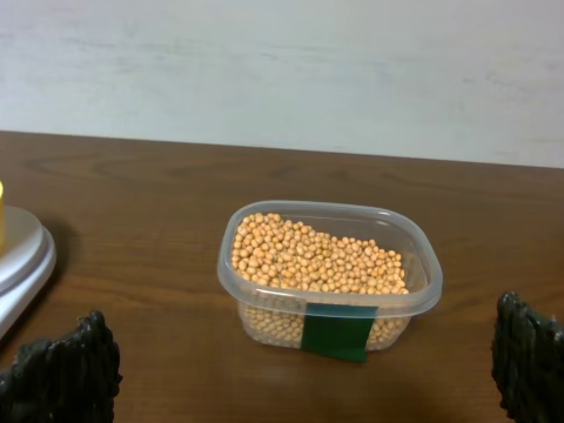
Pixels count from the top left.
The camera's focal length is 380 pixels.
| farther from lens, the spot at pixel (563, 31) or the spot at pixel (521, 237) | The spot at pixel (563, 31) |
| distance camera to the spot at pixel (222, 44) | 52.9 cm |
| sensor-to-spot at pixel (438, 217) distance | 47.2 cm |
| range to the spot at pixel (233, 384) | 26.6 cm |
